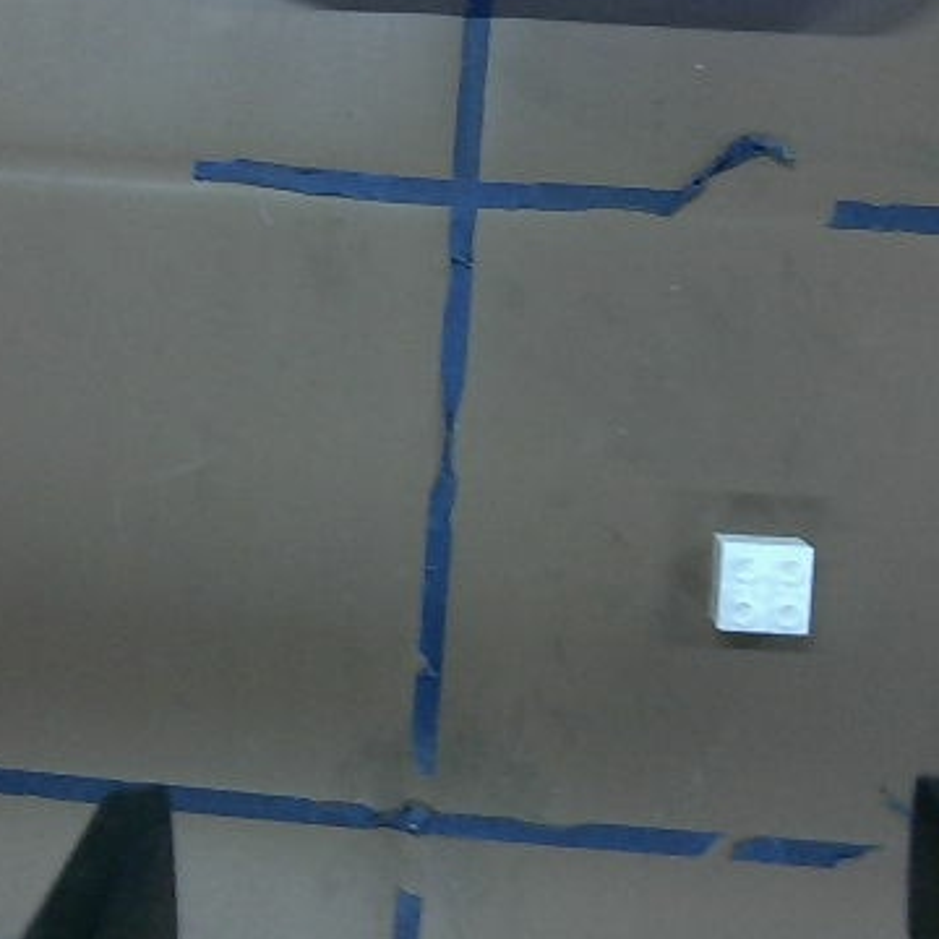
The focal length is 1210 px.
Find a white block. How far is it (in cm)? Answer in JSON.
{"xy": [762, 572], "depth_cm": 42.9}
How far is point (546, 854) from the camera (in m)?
0.457
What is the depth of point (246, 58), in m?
0.450
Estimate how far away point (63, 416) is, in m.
0.460
